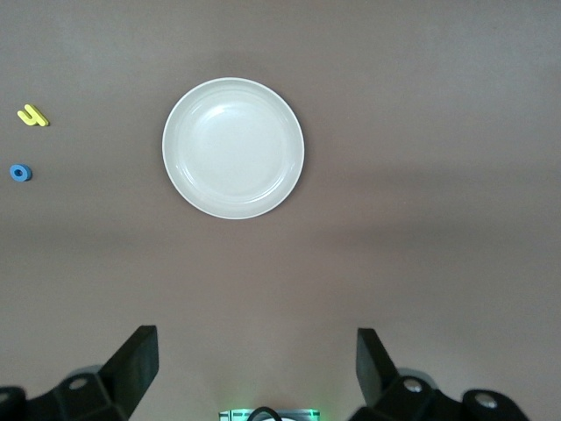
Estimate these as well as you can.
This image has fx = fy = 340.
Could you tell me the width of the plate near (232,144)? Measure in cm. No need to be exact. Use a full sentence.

From the image, the width of the plate near (232,144) is estimated at 20 centimeters.

